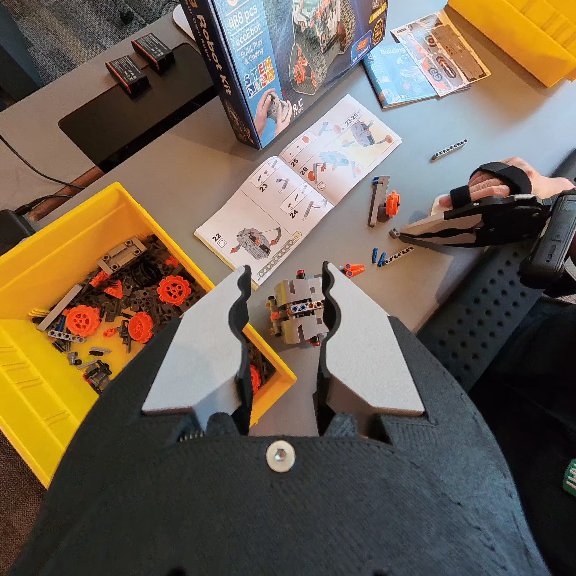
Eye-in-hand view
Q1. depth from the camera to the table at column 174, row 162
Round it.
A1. 37 centimetres.

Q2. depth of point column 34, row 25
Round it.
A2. 120 centimetres.

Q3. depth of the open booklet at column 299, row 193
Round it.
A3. 36 centimetres.

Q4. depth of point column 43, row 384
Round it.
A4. 26 centimetres.

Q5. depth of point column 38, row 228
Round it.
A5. 34 centimetres.

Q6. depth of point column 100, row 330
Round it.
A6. 32 centimetres.

